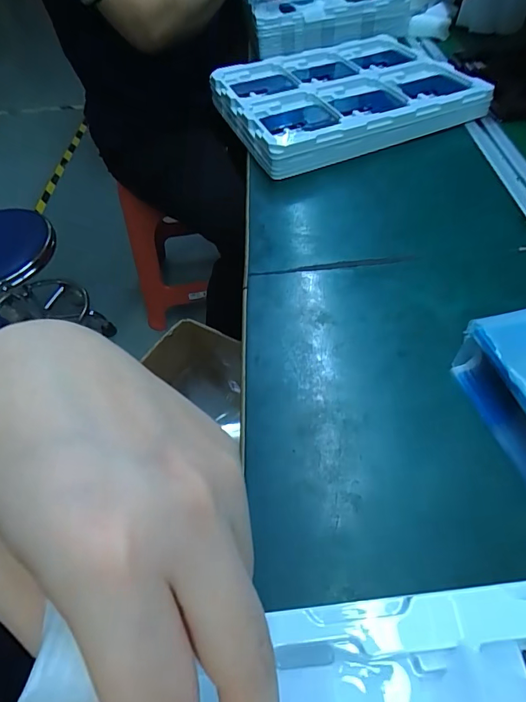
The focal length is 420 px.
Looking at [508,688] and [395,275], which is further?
[395,275]

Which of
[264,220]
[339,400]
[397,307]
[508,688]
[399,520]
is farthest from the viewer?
[264,220]

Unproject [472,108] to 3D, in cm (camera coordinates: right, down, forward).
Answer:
(28.0, -32.4, 56.3)

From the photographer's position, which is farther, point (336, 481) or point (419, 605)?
point (336, 481)

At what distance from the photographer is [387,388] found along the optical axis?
0.338m

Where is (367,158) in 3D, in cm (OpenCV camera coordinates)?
(13.7, -25.1, 55.2)

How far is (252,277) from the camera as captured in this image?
431 mm

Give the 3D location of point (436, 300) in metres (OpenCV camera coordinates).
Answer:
(0.159, -0.046, 0.386)

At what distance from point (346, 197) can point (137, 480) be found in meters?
0.463

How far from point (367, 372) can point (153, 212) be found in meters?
0.954

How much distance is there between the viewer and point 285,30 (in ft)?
2.583

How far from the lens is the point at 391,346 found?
362mm

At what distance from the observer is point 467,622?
0.477 ft

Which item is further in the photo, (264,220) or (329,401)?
(264,220)

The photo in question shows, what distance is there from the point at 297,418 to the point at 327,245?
20.6 centimetres

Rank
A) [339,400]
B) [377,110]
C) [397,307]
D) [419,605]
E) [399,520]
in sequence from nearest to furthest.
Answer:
[419,605] → [399,520] → [339,400] → [397,307] → [377,110]

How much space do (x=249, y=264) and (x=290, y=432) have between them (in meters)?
0.197

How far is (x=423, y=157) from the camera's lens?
1.803 feet

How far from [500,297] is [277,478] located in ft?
0.841

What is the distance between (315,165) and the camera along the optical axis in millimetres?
539

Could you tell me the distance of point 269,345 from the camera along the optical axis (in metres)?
0.372

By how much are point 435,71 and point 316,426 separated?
59.5 centimetres

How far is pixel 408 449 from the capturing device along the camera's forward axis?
306 mm
